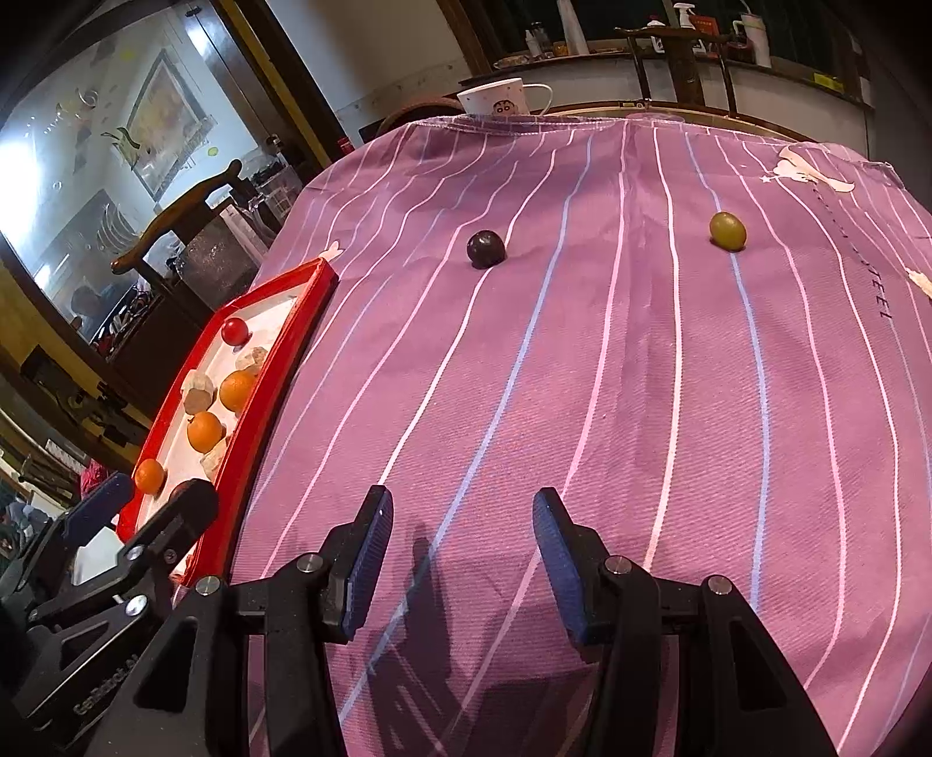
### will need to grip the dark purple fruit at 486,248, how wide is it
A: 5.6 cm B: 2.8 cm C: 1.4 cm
B

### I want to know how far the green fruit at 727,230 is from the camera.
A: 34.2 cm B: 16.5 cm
B

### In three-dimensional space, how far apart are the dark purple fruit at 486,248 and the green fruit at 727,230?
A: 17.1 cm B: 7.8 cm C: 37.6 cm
A

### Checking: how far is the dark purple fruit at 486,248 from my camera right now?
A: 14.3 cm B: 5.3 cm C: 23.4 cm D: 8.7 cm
C

